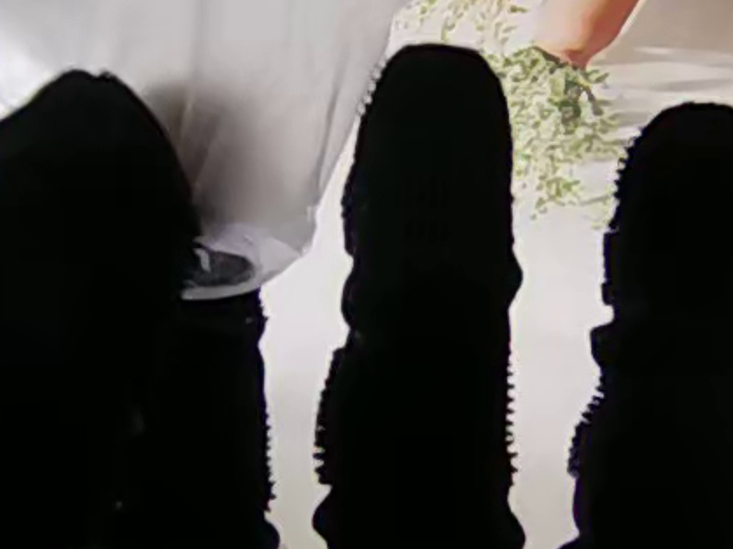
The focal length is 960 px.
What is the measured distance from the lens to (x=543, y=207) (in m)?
0.752

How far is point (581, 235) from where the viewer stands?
2.378ft

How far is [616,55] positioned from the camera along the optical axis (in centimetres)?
73.1

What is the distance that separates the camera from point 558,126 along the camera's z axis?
75.4 cm

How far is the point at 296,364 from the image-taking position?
34.57 inches

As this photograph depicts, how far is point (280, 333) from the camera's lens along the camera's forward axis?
2.959 feet

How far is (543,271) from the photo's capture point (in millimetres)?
742

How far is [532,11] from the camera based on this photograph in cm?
78.5
